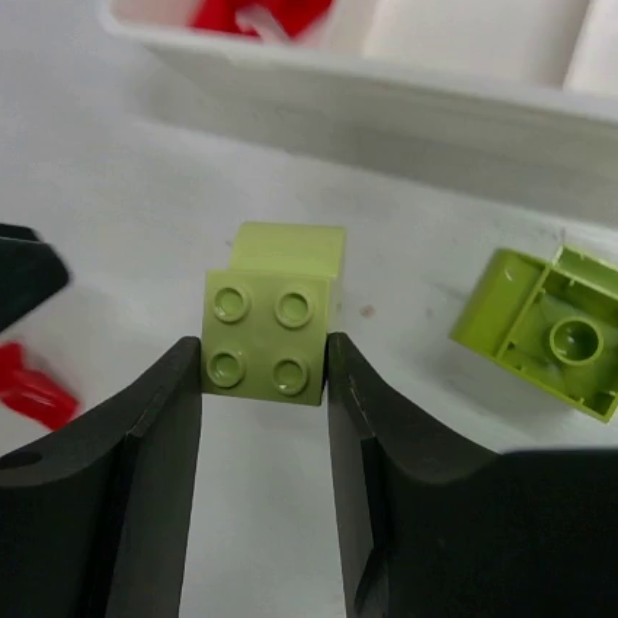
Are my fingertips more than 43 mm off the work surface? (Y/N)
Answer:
Y
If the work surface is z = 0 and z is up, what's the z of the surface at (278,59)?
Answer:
Relative to the work surface, the height of the surface at (278,59) is 63 mm.
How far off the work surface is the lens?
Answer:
The lens's height over the work surface is 230 mm.
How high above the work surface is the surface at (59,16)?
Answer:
Relative to the work surface, the height of the surface at (59,16) is 0 mm.
